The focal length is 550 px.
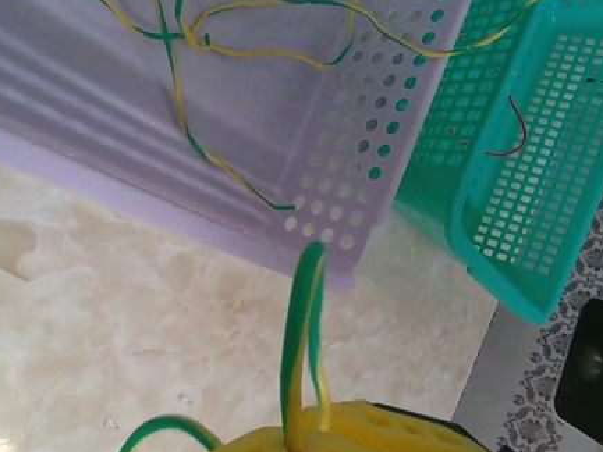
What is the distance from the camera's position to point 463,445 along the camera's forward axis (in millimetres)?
160

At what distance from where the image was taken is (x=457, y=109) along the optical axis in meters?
0.37

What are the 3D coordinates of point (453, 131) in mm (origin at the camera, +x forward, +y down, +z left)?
(364, -61, -99)

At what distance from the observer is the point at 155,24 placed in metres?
0.28

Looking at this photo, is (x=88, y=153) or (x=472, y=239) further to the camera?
(x=472, y=239)

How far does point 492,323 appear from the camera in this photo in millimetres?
760

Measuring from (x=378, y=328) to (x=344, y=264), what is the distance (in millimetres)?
203

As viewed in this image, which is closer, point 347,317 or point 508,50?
point 508,50

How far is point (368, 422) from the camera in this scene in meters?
0.15

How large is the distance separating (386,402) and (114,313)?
33.4 centimetres

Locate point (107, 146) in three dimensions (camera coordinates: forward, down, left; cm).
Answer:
(27.5, -4.0, 9.7)

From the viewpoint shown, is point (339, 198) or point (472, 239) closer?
point (339, 198)

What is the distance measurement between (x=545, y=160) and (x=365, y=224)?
32.3 cm

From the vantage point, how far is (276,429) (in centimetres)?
9.0

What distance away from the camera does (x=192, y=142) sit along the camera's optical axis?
30.8cm

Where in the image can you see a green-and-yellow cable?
(305, 326)

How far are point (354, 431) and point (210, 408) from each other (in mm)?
245

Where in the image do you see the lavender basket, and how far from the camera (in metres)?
(383, 131), 0.333 metres

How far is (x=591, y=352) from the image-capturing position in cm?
17.0
